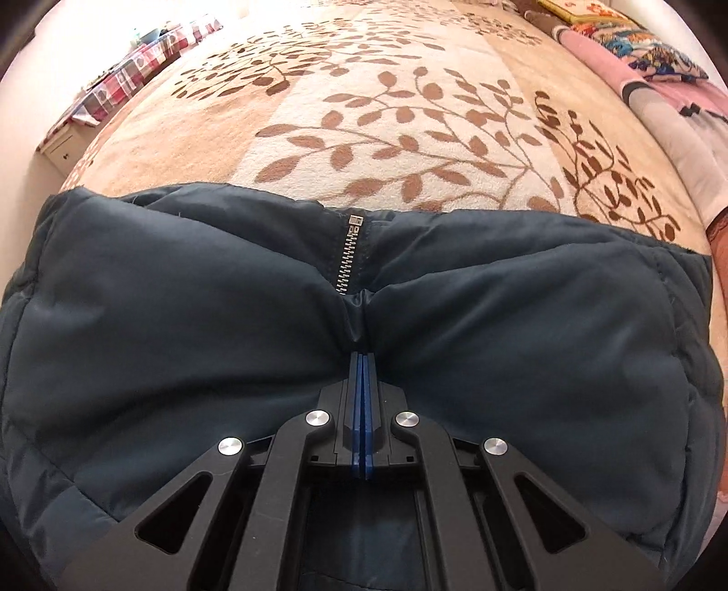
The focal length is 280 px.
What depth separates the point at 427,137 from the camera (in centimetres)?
17.4

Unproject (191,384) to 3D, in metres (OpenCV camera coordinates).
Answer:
(-0.072, 0.035, 0.097)

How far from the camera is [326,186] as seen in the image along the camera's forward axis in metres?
0.159

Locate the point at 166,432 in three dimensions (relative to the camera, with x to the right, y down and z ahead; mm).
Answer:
(-86, 58, 90)

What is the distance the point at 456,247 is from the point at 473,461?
8.6 centimetres

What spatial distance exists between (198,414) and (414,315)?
0.099 meters

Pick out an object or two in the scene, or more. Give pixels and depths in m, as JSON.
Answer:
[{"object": "jacket", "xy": [181, 341], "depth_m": 0.100}, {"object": "silver zipper", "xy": [347, 254], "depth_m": 0.125}]

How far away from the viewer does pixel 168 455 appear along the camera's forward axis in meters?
0.085

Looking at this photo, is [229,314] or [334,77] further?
[334,77]

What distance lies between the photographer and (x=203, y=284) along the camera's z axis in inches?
4.12

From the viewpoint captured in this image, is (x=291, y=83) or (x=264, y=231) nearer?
(x=264, y=231)

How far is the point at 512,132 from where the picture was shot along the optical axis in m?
0.182

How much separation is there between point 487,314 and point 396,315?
0.121 feet

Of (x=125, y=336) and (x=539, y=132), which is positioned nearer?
(x=125, y=336)

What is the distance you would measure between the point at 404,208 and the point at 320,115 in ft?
0.400

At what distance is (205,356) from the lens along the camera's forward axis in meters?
0.100

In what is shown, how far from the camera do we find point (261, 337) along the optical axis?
10.6 centimetres

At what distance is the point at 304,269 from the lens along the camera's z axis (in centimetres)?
11.6
